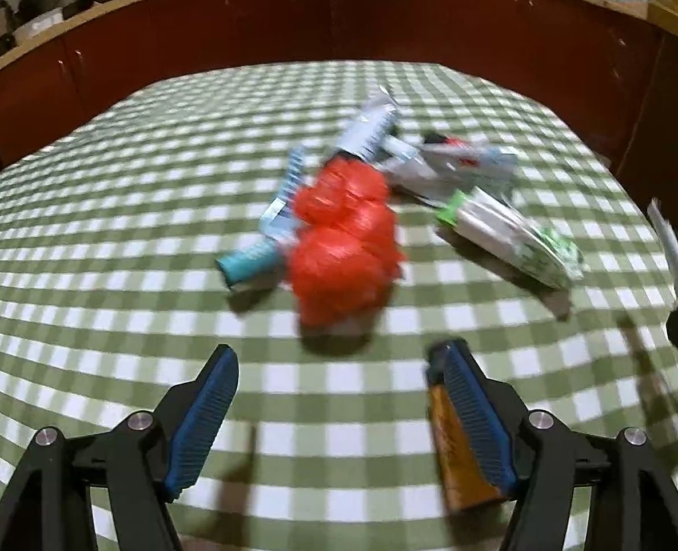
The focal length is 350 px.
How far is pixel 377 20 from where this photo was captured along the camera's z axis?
1.519 meters

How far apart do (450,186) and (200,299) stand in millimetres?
163

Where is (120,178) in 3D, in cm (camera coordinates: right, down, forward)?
(-20.2, -8.7, 27.2)

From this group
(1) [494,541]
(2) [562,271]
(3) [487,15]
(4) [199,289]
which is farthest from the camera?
(3) [487,15]

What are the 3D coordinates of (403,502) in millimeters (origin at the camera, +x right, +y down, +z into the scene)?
(24, 88, 114)

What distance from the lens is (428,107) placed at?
0.317 meters

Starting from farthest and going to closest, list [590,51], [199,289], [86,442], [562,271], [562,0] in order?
[590,51], [562,0], [199,289], [562,271], [86,442]

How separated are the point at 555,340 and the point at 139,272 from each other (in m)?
0.242

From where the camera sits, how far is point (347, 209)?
0.521ft

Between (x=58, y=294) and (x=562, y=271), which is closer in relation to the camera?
(x=562, y=271)

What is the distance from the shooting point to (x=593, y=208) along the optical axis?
0.206 meters

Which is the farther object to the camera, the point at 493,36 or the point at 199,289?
the point at 493,36

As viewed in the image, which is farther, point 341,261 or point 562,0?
point 562,0

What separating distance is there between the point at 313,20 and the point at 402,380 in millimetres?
1980

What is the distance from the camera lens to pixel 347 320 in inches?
6.70

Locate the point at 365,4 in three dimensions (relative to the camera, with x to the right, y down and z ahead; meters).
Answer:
(0.138, -1.436, 1.473)

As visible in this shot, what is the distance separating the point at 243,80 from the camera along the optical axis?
0.445 m

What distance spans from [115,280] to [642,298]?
33.4 centimetres

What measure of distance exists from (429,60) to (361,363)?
1.865 metres

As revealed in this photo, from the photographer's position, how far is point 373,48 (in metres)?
1.666

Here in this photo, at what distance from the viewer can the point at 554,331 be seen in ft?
0.507

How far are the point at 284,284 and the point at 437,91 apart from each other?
30.7 cm

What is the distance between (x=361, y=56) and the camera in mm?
1746
